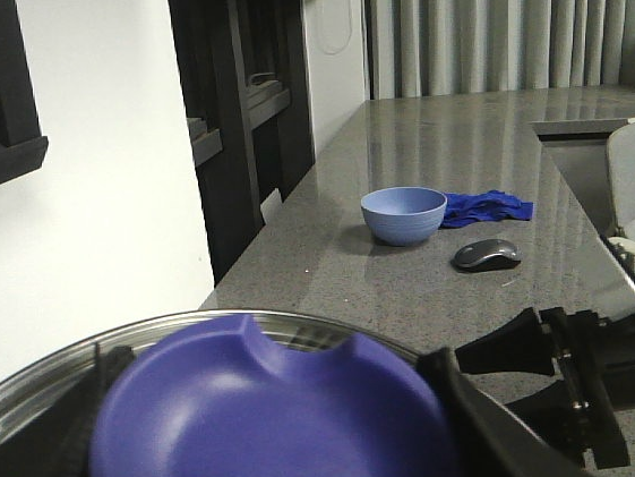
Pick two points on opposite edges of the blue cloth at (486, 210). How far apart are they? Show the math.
Real size ≈ 5.4 cm
Edge pixels: (486, 193), (487, 221)
Size in pixels = √((487 - 486)² + (221 - 193)²) = 28 px
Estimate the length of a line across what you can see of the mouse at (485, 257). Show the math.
Real size ≈ 4.6 cm
Edge pixels: (484, 241), (487, 271)
Size in pixels = √((487 - 484)² + (271 - 241)²) = 30 px
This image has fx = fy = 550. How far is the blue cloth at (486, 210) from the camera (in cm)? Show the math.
Distance = focal length × real size / size in pixels = 550 × 5.4 / 28 = 106.1 cm
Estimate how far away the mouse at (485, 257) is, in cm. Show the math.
Distance = focal length × real size / size in pixels = 550 × 4.6 / 30 = 84.3 cm
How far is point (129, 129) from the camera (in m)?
0.636
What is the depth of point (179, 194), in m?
0.760
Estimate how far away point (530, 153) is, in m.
1.405
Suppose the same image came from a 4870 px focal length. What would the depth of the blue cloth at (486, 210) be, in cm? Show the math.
Distance = focal length × real size / size in pixels = 4870 × 5.4 / 28 = 939.2 cm
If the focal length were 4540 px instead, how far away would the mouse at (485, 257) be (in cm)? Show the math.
Distance = focal length × real size / size in pixels = 4540 × 4.6 / 30 = 696.1 cm
